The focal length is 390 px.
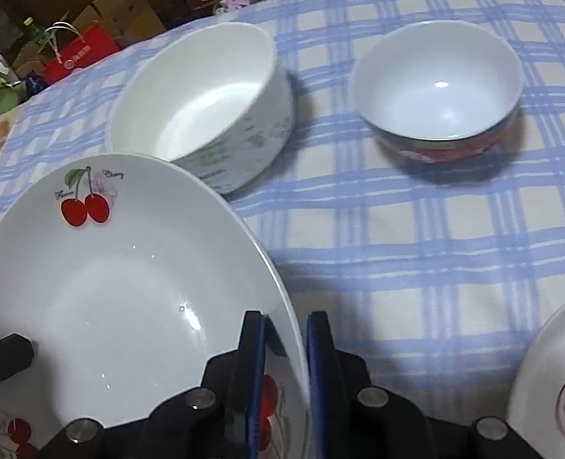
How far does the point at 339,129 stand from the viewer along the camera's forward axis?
0.912ft

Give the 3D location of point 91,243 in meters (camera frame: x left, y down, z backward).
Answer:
(0.092, 0.007, -0.170)

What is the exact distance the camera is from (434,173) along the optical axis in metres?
0.24

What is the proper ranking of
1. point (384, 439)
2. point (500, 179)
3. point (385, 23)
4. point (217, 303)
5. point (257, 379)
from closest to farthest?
point (384, 439) → point (257, 379) → point (217, 303) → point (500, 179) → point (385, 23)

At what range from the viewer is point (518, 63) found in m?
0.18

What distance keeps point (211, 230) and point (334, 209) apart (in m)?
0.13

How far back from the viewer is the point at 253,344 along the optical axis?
10.3 cm

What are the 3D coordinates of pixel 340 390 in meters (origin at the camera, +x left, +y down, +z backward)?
(-0.013, 0.037, -0.083)

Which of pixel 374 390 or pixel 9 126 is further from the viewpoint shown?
pixel 9 126

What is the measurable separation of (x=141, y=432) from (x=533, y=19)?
401 mm

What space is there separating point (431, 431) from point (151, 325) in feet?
0.41

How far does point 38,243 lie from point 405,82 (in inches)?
10.04

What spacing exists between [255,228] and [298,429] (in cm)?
16.7

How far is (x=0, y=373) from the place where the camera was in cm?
14.1

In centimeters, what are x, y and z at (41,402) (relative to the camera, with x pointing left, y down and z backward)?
(12.6, 9.1, -16.0)

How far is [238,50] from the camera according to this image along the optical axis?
304 mm

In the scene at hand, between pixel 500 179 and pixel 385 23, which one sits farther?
pixel 385 23

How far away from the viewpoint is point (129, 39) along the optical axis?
107.3cm

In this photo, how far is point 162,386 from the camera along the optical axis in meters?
0.15

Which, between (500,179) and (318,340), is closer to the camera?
(318,340)

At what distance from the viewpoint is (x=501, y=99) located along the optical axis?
0.21 metres

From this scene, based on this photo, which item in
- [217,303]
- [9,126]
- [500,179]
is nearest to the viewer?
[217,303]

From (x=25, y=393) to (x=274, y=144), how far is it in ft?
0.74
